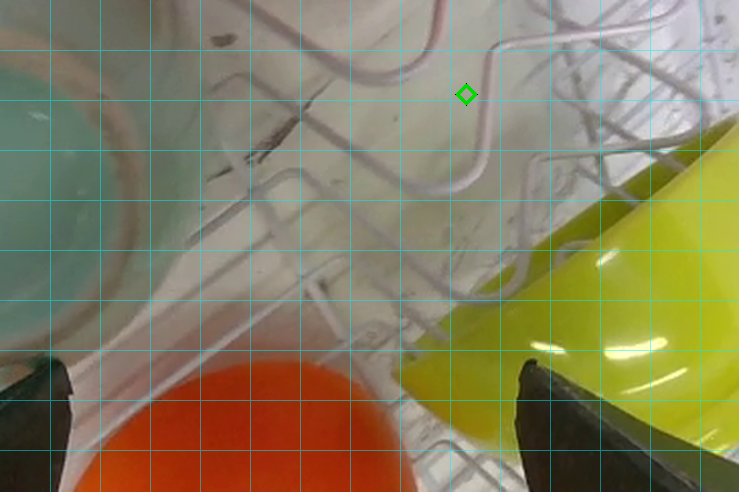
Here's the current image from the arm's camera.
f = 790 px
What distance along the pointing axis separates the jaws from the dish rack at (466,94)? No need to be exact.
13 cm
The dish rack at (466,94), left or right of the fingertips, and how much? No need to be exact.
right by 6 cm
